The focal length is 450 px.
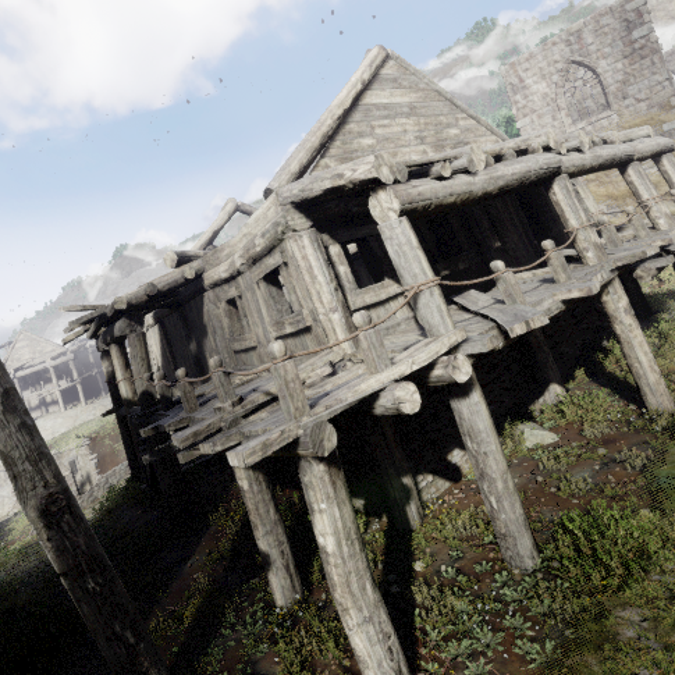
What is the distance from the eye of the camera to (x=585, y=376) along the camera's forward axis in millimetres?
11415

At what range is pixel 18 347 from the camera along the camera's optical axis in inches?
1703

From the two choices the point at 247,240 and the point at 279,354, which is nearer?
the point at 279,354

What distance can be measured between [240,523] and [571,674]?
6238mm

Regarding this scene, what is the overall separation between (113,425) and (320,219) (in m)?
23.4

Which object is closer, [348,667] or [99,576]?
[99,576]

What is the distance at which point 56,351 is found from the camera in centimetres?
4246

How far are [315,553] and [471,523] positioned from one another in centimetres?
251

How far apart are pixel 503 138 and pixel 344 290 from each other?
767cm

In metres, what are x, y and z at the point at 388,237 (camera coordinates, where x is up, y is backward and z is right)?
(1.37, -5.95, 0.67)

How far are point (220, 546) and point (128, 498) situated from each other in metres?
5.39

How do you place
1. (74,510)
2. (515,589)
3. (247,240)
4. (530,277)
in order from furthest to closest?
(530,277) → (247,240) → (515,589) → (74,510)

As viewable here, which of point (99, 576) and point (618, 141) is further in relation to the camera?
point (618, 141)

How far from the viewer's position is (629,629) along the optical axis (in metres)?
4.53

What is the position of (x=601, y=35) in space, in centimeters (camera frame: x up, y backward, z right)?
(1367, -1985, 1186)

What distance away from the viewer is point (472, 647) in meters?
5.00

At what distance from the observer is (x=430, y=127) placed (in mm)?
10595

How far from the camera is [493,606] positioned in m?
5.39

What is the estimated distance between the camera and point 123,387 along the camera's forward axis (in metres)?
12.0

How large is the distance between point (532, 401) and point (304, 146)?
7.21 meters

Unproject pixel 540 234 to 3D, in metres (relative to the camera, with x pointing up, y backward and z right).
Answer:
(3.18, -13.74, 6.09)

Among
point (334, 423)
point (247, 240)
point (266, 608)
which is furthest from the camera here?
point (247, 240)

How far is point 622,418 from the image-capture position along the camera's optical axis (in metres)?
8.70
